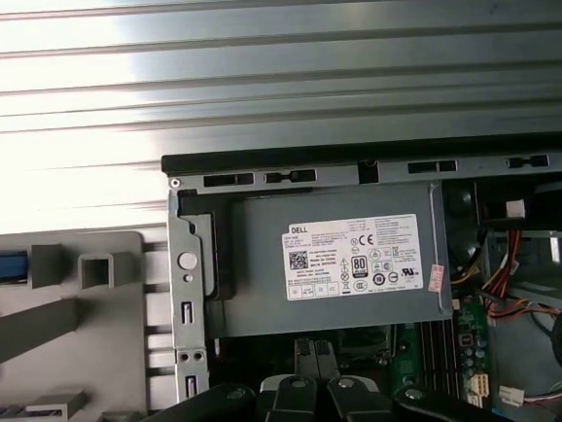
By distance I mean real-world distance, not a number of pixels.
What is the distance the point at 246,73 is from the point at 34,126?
216 mm

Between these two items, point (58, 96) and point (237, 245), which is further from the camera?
point (58, 96)

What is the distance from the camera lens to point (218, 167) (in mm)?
209

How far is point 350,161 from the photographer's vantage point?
0.684 feet

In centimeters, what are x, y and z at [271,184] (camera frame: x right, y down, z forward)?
(-0.5, -1.4, 20.9)

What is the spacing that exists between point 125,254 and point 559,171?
1.116ft

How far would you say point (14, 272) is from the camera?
0.32 meters

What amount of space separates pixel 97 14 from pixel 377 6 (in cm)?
28.4

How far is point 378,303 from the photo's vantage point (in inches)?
8.45

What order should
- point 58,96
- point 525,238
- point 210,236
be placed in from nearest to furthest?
point 210,236 → point 525,238 → point 58,96

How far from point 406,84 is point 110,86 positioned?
0.30 metres

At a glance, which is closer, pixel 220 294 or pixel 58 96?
pixel 220 294

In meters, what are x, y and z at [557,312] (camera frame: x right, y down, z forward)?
(0.242, 0.089, 0.328)

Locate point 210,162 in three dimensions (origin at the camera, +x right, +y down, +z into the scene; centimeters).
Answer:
(-3.8, -2.6, 20.8)

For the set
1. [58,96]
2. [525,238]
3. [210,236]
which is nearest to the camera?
[210,236]

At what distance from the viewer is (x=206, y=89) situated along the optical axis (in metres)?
0.38

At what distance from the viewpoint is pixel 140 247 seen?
37.1 centimetres

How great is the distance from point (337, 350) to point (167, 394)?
169 mm

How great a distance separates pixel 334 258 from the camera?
0.709ft

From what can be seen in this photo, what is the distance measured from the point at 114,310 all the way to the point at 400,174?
0.30 metres

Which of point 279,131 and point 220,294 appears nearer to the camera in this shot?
point 220,294

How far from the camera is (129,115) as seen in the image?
382 millimetres

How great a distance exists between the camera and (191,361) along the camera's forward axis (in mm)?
198
